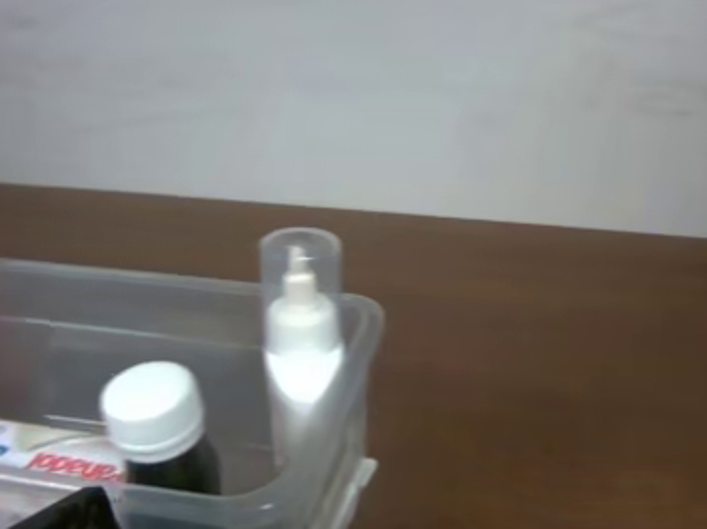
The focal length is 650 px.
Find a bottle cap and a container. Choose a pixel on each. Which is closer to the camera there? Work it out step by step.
Bottle cap: pixel (150, 400), depth ≈ 21.2 cm
Container: pixel (48, 326), depth ≈ 34.0 cm
Comparison: 21.2 < 34.0
Closer: bottle cap
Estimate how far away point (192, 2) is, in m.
0.587
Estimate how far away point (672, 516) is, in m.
0.316
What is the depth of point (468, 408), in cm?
38.7
